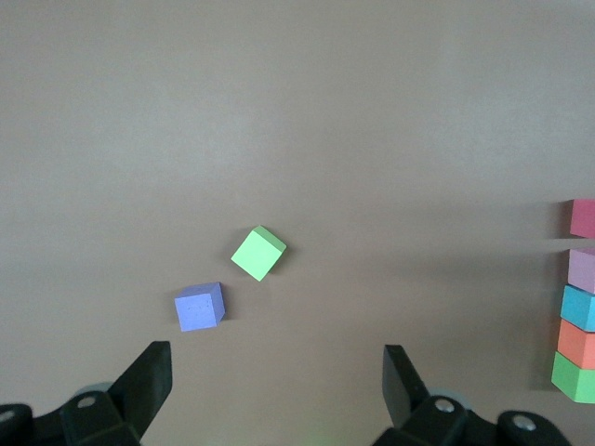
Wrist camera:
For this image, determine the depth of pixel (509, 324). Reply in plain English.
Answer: 64.0 centimetres from the camera.
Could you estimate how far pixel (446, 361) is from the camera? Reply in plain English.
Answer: Maybe 65.6 centimetres.
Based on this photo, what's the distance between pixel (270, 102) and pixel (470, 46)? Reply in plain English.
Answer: About 33.1 centimetres.
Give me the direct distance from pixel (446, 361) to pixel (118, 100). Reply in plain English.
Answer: About 73.8 centimetres apart.
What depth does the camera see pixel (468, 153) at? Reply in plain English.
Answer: Depth: 59.3 centimetres.
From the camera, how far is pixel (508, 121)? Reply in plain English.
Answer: It's 58.3 centimetres away.
